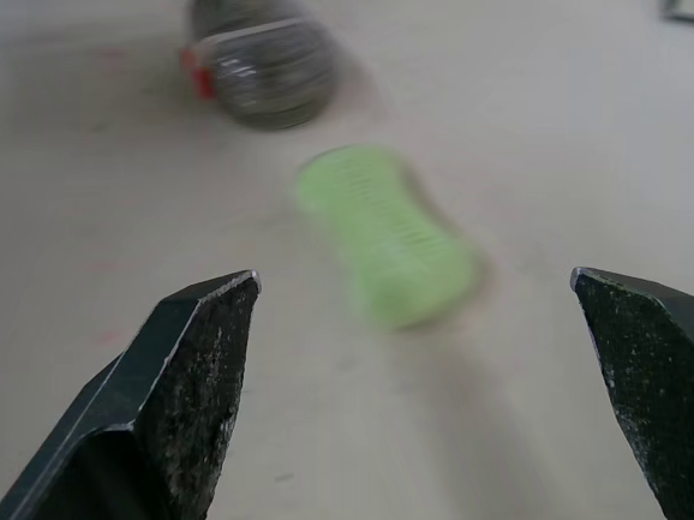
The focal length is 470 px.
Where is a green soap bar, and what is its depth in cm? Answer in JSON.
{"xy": [412, 269], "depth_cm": 18.5}
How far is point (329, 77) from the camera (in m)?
0.26
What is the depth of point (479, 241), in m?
0.21
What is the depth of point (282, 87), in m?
0.24
